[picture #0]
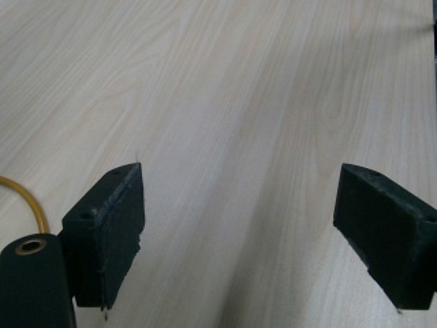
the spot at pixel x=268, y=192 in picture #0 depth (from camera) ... 19 cm
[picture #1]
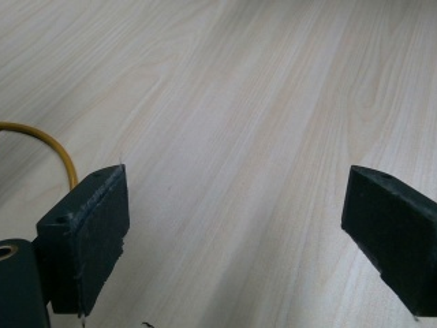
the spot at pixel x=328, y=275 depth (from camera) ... 16 cm
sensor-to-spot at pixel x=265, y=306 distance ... 15 cm
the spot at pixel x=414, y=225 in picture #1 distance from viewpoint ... 7 cm
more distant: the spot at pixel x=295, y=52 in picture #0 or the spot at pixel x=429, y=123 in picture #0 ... the spot at pixel x=295, y=52 in picture #0
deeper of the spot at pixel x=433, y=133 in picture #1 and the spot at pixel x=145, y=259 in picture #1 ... the spot at pixel x=433, y=133 in picture #1
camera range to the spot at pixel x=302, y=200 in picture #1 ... 18 cm
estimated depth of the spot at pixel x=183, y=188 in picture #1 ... 19 cm
